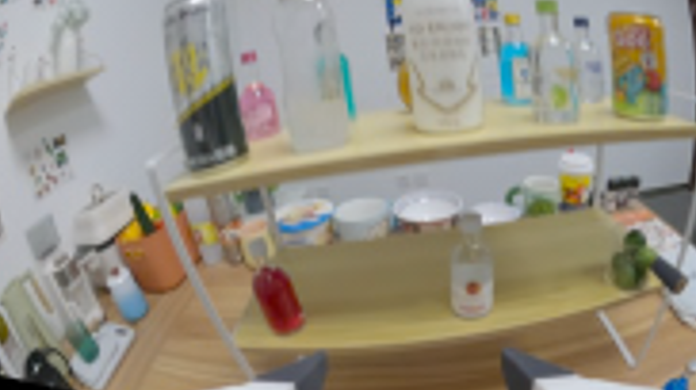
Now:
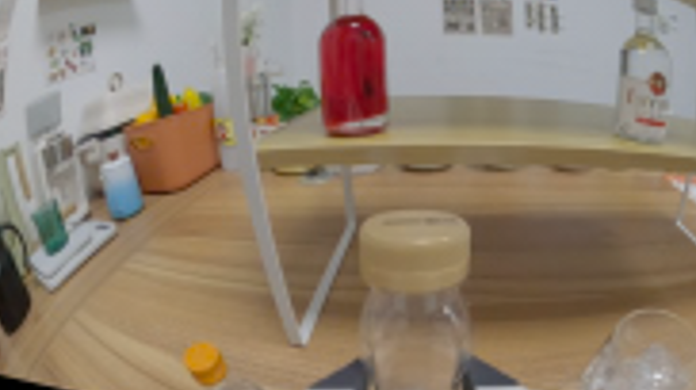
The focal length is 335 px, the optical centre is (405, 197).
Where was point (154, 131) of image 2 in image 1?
[143, 246]
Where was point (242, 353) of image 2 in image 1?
out of view
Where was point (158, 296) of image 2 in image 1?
out of view
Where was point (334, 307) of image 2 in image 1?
out of view
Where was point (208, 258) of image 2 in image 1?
[214, 358]
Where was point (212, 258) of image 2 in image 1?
[217, 358]
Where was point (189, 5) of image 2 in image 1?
[145, 90]
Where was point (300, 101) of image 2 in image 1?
hidden
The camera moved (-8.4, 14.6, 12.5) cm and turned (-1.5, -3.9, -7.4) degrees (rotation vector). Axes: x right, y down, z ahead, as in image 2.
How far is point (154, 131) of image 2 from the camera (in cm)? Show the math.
Match in image 1: (143, 246)
Lens distortion: too large to triangulate
Depth: about 48.3 cm
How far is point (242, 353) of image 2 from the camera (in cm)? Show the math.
Match in image 1: out of view, so can't triangulate
Depth: about 22.5 cm
